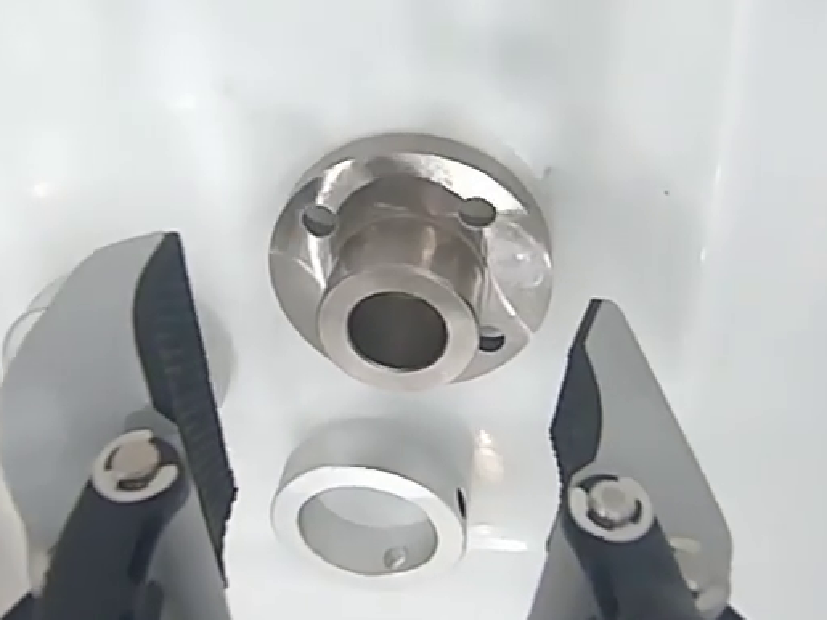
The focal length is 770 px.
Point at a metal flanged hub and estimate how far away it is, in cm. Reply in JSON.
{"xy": [408, 269], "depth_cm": 13.3}
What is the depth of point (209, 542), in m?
0.091
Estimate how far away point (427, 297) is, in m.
0.136
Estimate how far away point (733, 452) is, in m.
0.180
